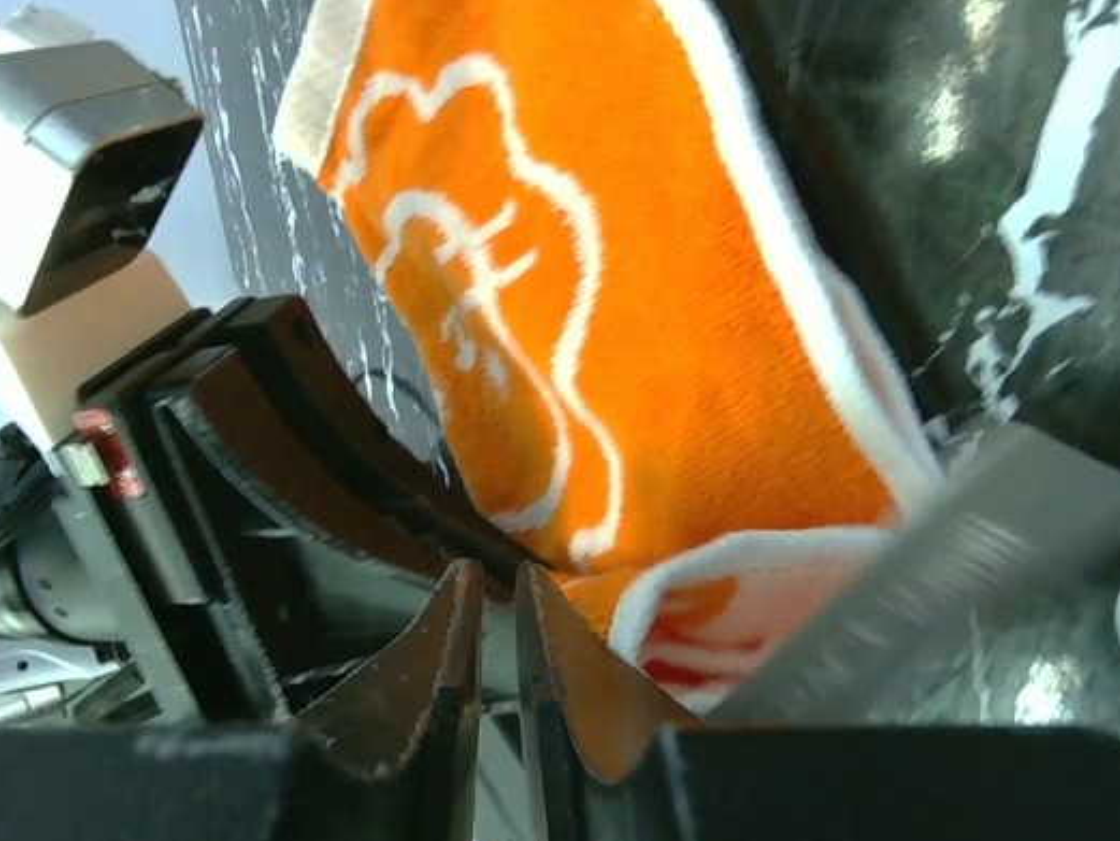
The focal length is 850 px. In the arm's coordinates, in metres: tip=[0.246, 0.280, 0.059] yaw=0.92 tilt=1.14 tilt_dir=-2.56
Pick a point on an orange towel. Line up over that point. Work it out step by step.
Orange towel: at (678, 407)
Going straight down, the gripper lands at: (655, 529)
Offset right in the picture ≈ -0.001 m
Offset up in the picture ≈ 0.026 m
Picture right, in the arm's axes = (cos(yaw), sin(yaw)) = (cos(0.92), sin(0.92)) = (0.606, 0.796)
Picture up, in the arm's axes = (-sin(yaw), cos(yaw)) = (-0.796, 0.606)
Move = offset right × picture right + offset up × picture up = -0.001 × (0.606, 0.796) + 0.026 × (-0.796, 0.606) = (-0.021, 0.015) m
Goal = tip + move = (0.246, 0.280) + (-0.021, 0.015) = (0.225, 0.295) m
Length of the move = √((-0.021)² + 0.015²) = 0.026 m
Lined up already (within 0.02 m)? 0.026 ≥ 0.02, so no
